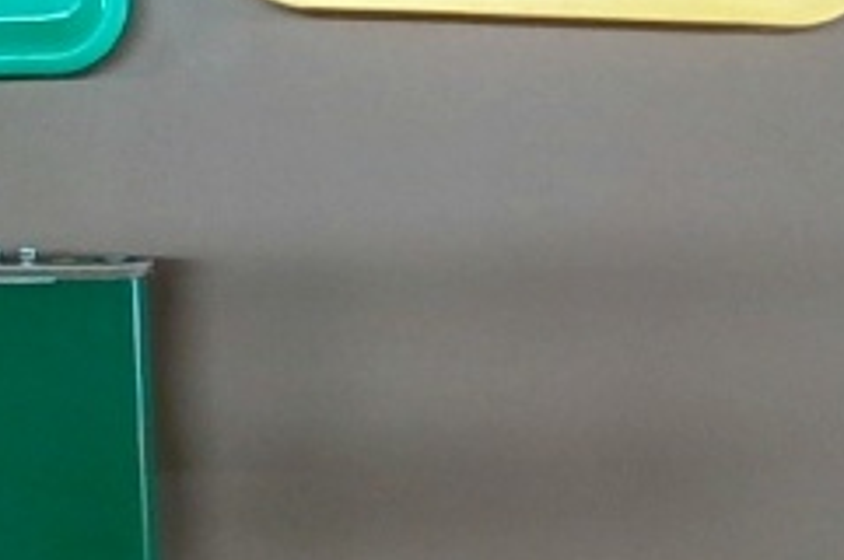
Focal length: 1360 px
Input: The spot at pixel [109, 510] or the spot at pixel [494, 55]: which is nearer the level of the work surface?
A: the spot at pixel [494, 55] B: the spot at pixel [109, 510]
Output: A: the spot at pixel [494, 55]
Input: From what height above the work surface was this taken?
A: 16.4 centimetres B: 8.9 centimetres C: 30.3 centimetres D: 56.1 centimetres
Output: D: 56.1 centimetres
